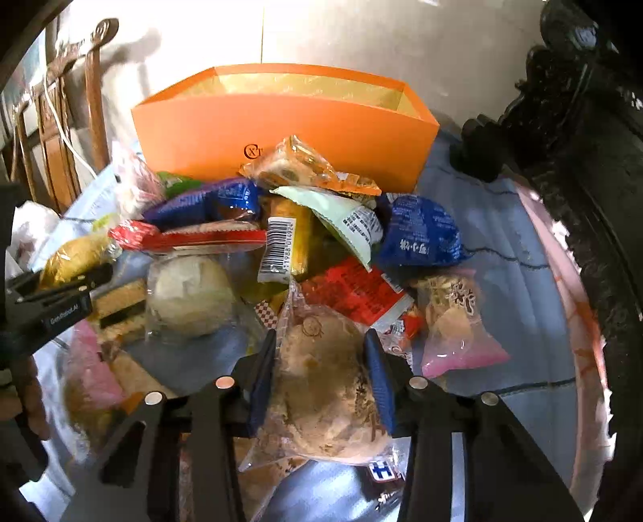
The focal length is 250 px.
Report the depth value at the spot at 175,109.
17.9 centimetres
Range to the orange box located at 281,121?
19.5 centimetres
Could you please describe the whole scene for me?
Many packaged snacks in colourful and clear wrappers are piled on a blue cloth, with an open box standing behind them. A black gripper reaches in from the bottom of the view, around a clear bag holding a round, light brown item. A wooden chair is visible on the left and a dark, ornately carved piece of furniture is on the right.
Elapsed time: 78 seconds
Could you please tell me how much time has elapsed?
The elapsed time is 78 seconds.
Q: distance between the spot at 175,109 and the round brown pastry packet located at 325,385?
27.5 centimetres
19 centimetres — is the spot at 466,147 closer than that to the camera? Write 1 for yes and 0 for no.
0
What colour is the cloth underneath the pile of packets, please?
The cloth under the packets is mostly blue.
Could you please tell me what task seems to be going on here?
A gripper seems to be picking up a packaged snack from a pile.
